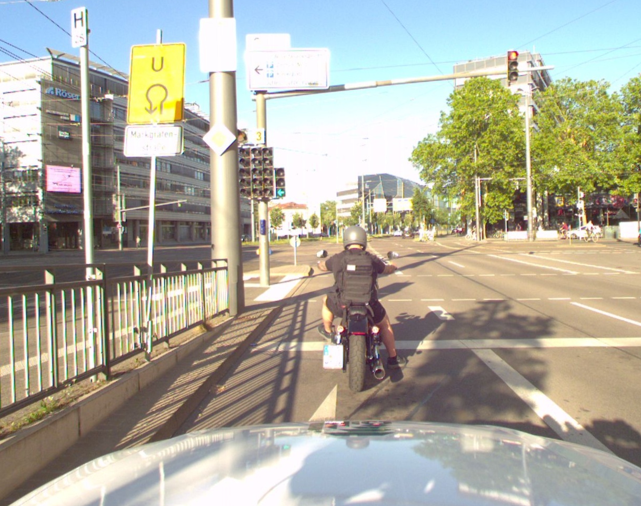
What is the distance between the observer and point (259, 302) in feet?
35.2

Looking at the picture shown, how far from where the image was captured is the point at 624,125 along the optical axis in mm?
59716

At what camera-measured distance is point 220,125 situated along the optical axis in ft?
28.9

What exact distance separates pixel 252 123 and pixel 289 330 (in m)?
7.79

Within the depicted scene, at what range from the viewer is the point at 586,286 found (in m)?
12.9

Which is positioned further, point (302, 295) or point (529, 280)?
point (529, 280)

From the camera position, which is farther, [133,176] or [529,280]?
[133,176]

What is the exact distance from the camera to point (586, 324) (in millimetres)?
7890

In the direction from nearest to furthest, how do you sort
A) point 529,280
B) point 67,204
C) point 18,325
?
point 18,325 → point 529,280 → point 67,204

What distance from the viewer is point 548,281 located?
14441 mm

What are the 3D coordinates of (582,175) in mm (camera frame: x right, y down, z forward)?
(30316, -8826, 57021)

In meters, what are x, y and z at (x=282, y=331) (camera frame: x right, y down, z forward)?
(-0.54, 1.16, 7.82)

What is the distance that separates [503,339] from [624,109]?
65.8 m

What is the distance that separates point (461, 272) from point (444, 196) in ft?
186

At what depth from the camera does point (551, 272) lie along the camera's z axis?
17.0 meters

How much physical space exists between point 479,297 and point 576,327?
352 centimetres

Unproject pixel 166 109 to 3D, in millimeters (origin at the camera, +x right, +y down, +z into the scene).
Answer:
(-1609, -1508, 5400)

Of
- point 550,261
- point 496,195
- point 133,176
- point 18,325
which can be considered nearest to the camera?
point 18,325

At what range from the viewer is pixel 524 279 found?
15.1 m

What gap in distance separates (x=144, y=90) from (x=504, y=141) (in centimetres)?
5934

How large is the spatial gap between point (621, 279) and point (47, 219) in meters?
68.1

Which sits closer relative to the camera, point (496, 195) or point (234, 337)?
point (234, 337)

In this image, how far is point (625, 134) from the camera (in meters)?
57.6
